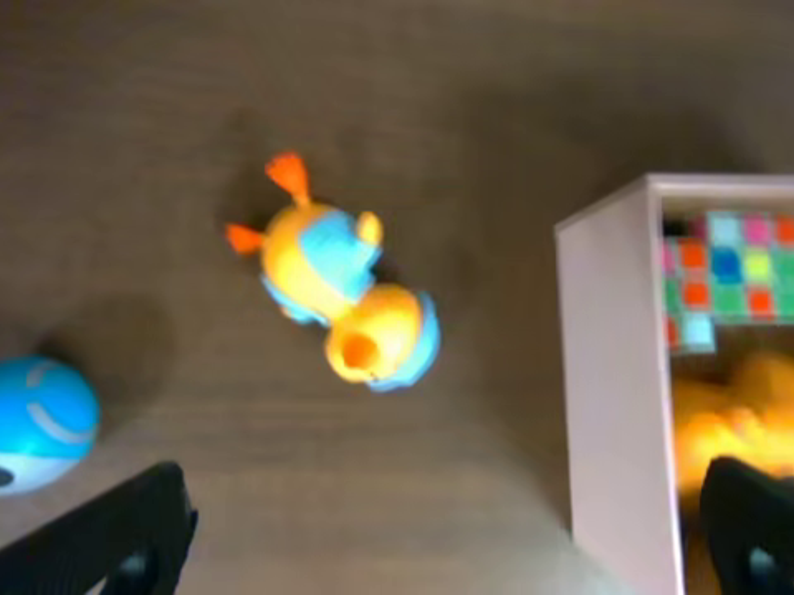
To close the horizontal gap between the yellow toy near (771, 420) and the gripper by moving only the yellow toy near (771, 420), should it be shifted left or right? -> Left.
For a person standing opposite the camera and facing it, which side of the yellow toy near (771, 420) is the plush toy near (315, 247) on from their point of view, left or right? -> Right.
